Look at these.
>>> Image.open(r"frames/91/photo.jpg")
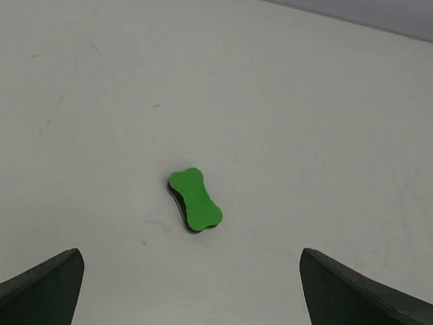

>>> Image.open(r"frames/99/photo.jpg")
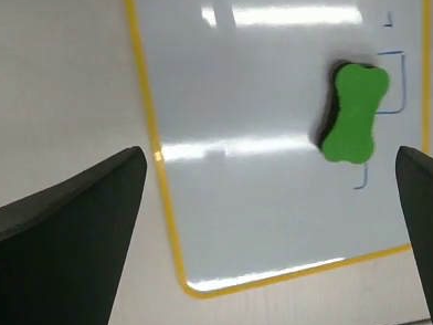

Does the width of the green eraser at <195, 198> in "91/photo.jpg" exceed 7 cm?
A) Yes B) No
B
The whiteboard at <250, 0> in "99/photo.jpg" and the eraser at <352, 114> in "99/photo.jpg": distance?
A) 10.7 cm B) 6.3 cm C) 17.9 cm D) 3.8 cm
A
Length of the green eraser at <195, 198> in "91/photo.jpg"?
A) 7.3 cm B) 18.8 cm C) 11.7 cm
A
